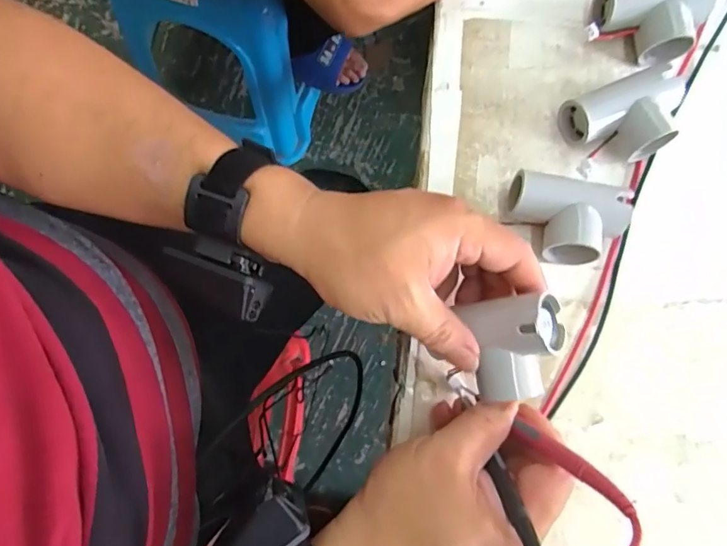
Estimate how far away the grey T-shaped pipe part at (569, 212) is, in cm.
33.3
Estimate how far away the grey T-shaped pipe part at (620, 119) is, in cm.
34.4
